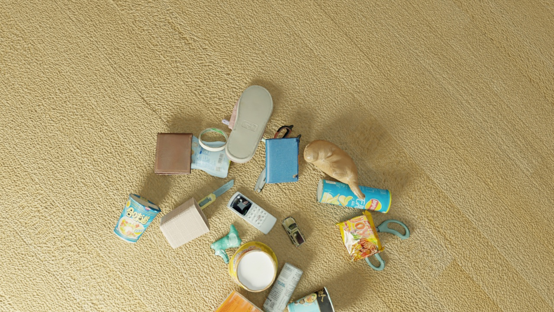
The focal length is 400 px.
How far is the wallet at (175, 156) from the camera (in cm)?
113.0
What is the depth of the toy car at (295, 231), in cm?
116.1
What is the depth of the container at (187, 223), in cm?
109.6
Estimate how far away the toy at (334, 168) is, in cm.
115.4
